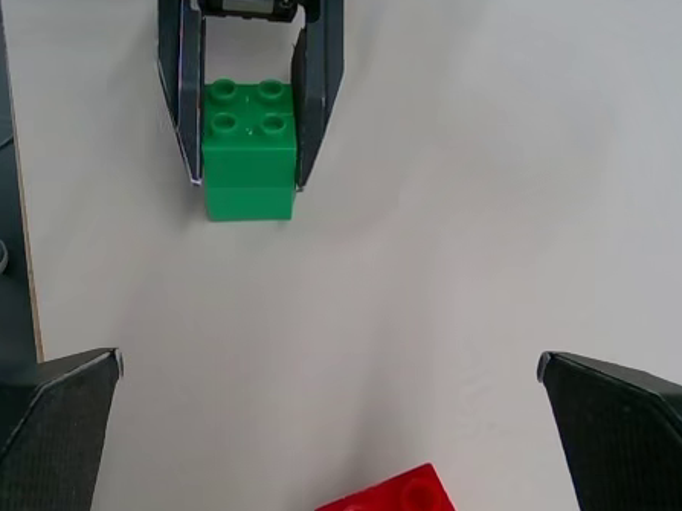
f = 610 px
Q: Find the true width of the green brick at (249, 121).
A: Close to 0.028m.
